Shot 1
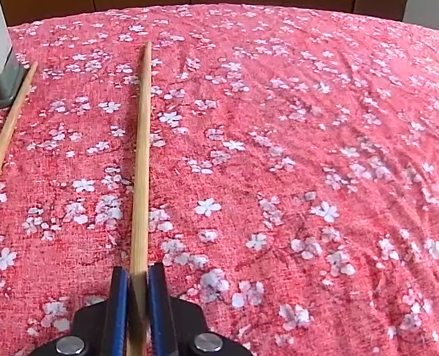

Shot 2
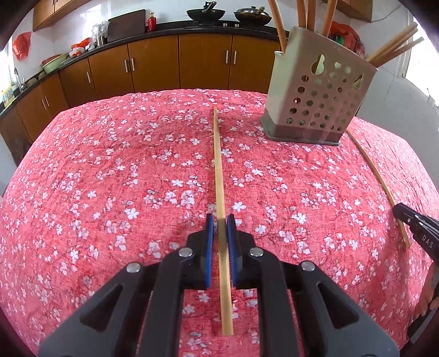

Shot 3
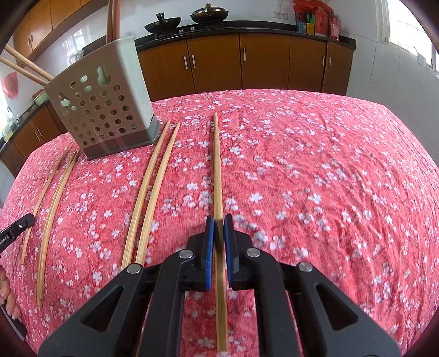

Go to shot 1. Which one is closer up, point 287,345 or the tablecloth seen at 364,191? point 287,345
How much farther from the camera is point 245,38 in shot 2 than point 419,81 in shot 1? 57.8 cm
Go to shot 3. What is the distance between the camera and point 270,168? 15.5 cm
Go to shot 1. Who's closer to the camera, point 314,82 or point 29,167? point 29,167
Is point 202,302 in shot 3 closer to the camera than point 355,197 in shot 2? yes
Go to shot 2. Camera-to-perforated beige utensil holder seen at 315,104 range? 15.3 cm
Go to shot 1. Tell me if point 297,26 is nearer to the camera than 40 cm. yes
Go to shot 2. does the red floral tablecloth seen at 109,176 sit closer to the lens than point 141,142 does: yes
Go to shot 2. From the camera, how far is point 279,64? 14.1 cm
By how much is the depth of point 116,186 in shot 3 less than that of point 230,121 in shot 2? 5.3 cm
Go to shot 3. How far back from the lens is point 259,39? 87.0 cm
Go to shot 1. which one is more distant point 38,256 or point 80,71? point 80,71
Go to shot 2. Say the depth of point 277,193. 14.4 cm
